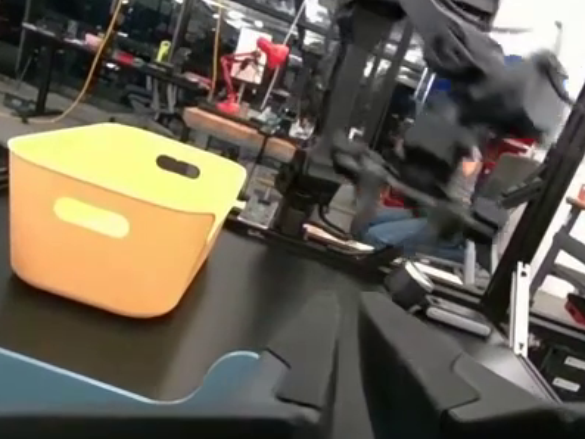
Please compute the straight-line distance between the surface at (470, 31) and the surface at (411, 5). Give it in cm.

Around 9.3 cm, point to point.

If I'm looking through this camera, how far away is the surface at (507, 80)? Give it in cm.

It's 44.0 cm away.

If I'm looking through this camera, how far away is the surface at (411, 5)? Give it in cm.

I'd estimate 55.0 cm.

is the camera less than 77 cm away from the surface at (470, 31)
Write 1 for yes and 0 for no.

1

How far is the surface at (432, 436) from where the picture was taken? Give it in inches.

I'd estimate 2.3 in.

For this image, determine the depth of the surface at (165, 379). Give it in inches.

Its depth is about 16.9 in.

